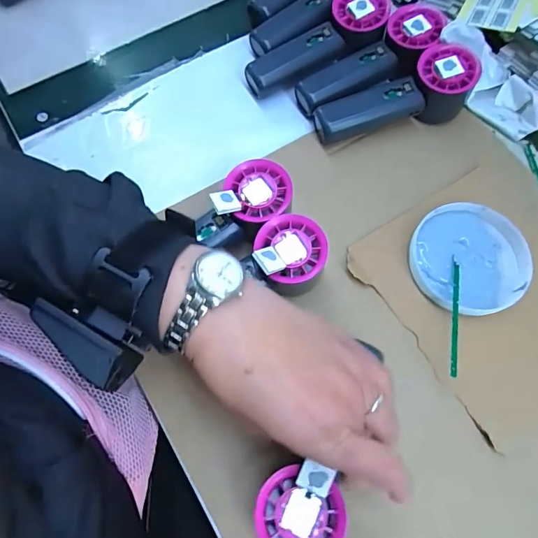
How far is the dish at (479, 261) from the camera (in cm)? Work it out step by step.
Endpoints: (408, 259), (532, 259)
True span ≈ 11.1 cm
Span in the image = 532 - 408 = 124 px
Focal length ≈ 430 px
Distance from the camera = focal length * true span / span in the image = 430 * 11.1 / 124 = 38.5 cm
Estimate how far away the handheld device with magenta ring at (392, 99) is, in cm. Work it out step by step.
Endpoints: (321, 144), (478, 59)
True span ≈ 17.4 cm
Span in the image = sqrt((478 - 321)^2 + (144 - 59)^2) = 179 px
Distance from the camera = focal length * true span / span in the image = 430 * 17.4 / 179 = 41.8 cm
